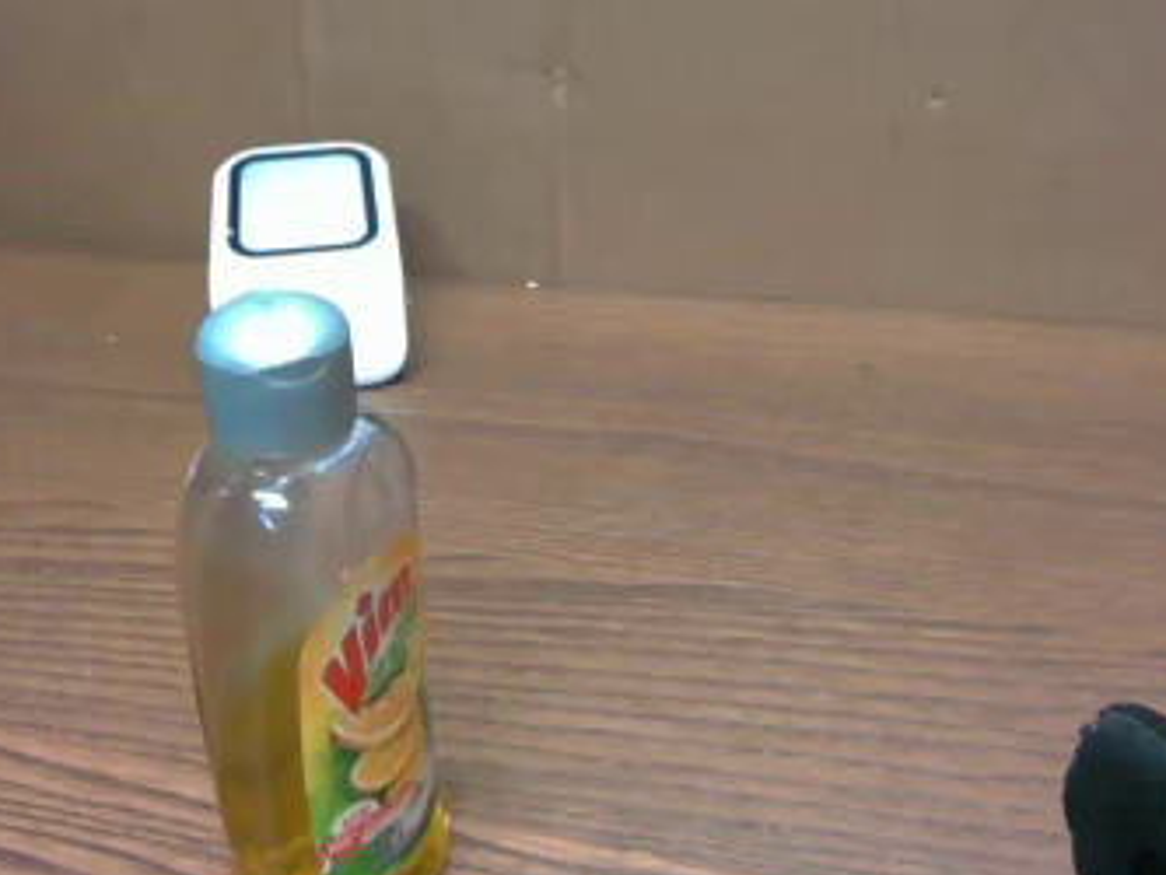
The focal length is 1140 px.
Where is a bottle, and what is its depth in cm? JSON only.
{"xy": [302, 558], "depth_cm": 23.3}
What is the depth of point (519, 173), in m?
0.636
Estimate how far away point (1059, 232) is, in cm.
57.3
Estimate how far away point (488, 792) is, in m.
0.324
